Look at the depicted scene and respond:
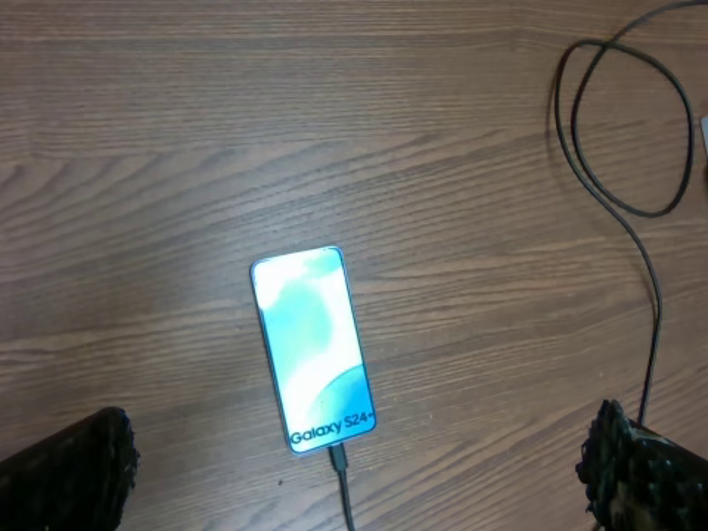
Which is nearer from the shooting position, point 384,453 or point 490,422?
point 384,453

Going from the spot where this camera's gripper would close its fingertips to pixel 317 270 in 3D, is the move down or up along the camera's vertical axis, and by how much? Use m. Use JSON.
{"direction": "up", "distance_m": 0.030}

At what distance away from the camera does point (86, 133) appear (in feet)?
1.18

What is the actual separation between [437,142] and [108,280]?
30.1 cm

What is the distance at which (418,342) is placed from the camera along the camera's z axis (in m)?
0.43

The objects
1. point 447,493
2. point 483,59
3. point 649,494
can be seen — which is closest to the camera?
point 649,494

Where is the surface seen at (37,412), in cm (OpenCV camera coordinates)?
(-22.1, 10.3, 33.9)

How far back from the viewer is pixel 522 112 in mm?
476

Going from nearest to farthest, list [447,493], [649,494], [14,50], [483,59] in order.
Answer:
[649,494] < [14,50] < [447,493] < [483,59]

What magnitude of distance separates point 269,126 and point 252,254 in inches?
4.23

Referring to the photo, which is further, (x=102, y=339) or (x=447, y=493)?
(x=447, y=493)

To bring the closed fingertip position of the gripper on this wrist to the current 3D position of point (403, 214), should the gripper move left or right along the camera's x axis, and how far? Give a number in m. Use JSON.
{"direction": "right", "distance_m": 0.043}

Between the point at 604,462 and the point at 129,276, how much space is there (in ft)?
1.14

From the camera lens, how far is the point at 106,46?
1.201ft

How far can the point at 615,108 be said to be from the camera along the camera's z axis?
1.685 ft

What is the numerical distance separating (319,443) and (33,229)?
265 mm

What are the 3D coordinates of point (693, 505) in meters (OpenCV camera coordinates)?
(0.049, 0.035, 0.067)

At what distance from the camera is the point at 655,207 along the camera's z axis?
20.55 inches

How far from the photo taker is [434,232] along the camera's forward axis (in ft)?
1.44

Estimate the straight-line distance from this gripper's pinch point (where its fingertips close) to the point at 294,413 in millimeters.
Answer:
304

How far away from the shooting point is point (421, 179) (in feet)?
1.44

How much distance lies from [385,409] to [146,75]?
13.06 inches

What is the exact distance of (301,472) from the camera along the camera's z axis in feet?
1.28

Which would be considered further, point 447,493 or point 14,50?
point 447,493

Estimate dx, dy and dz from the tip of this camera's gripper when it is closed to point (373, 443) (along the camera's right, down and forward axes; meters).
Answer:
(0.015, 0.118, 0.315)

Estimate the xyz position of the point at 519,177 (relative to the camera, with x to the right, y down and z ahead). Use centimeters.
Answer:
(16.5, -8.7, 47.0)

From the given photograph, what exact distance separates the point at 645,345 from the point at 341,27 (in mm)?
449
